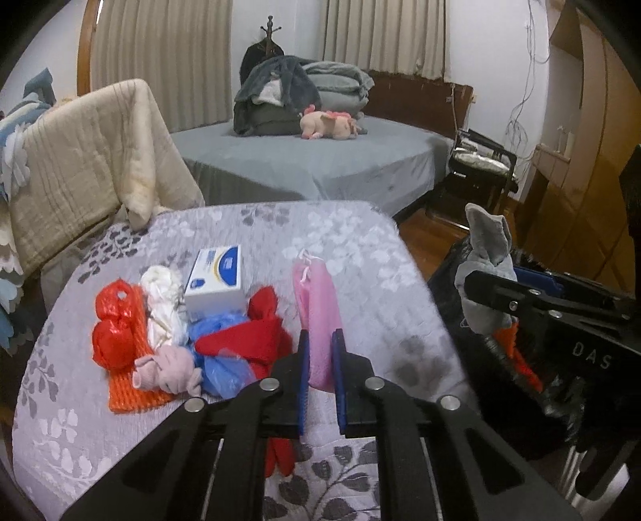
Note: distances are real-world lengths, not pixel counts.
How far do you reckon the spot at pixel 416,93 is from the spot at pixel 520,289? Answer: 2.54 metres
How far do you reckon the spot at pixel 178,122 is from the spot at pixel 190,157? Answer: 1.46 metres
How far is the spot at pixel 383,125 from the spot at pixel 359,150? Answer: 1.03 metres
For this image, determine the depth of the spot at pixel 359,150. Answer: 0.95 metres
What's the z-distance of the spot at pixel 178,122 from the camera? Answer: 1.77 metres
